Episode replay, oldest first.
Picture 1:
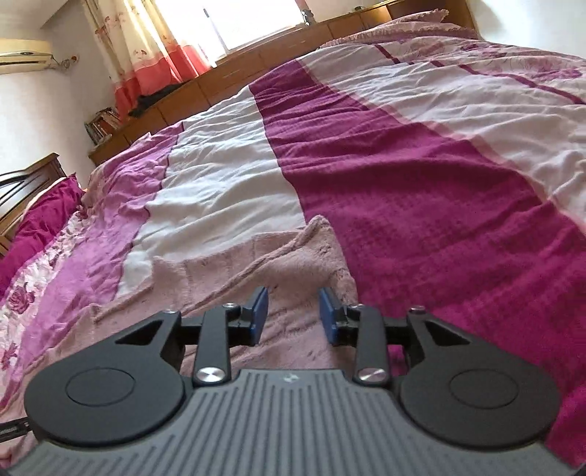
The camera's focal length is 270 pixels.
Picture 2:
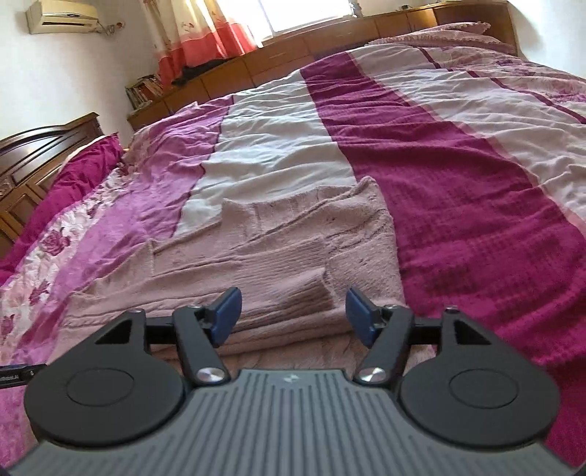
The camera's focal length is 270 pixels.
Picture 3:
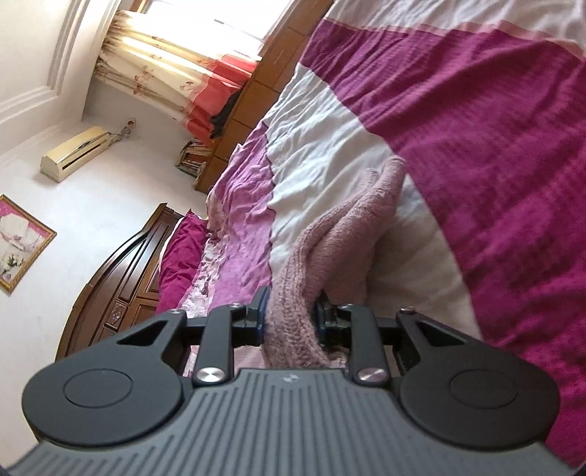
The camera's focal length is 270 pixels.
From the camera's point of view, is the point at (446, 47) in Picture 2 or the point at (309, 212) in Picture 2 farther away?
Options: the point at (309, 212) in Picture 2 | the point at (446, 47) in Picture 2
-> the point at (446, 47) in Picture 2
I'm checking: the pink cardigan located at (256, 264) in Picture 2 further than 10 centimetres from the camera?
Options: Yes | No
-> Yes
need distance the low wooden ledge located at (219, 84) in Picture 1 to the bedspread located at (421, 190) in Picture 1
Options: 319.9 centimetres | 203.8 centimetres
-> 203.8 centimetres
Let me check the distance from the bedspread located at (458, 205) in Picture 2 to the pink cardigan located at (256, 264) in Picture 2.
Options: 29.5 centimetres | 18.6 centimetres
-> 18.6 centimetres
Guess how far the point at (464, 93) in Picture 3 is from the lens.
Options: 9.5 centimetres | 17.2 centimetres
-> 17.2 centimetres
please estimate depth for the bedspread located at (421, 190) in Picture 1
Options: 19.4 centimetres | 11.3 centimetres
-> 19.4 centimetres
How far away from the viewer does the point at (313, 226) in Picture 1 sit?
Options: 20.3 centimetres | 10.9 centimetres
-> 20.3 centimetres
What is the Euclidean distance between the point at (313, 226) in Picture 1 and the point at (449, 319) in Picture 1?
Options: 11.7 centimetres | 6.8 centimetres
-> 11.7 centimetres
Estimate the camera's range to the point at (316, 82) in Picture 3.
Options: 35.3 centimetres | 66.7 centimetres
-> 66.7 centimetres
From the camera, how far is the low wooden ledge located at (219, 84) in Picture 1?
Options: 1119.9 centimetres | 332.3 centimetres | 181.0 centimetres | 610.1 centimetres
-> 181.0 centimetres
